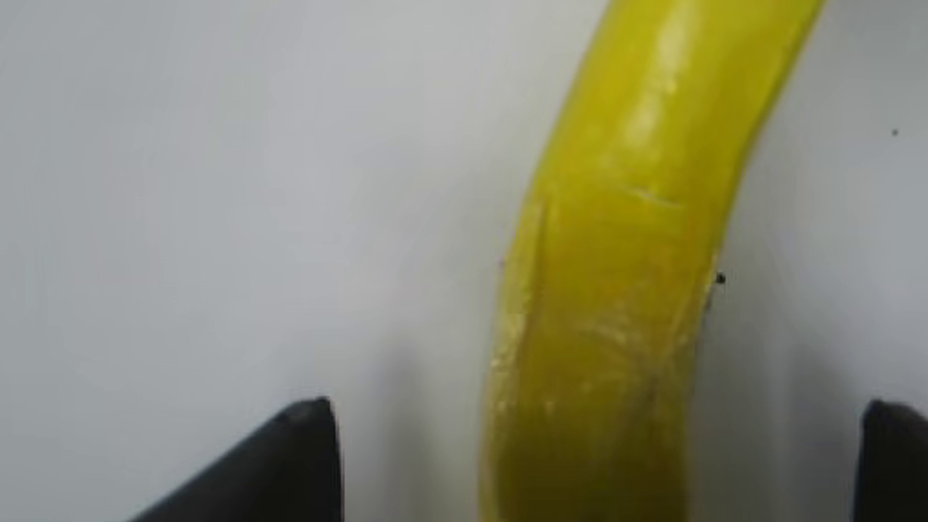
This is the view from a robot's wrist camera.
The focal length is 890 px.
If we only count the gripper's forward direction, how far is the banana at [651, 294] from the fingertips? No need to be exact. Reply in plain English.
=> 3 centimetres in the pointing direction.
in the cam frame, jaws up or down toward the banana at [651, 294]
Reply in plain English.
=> The answer is up.
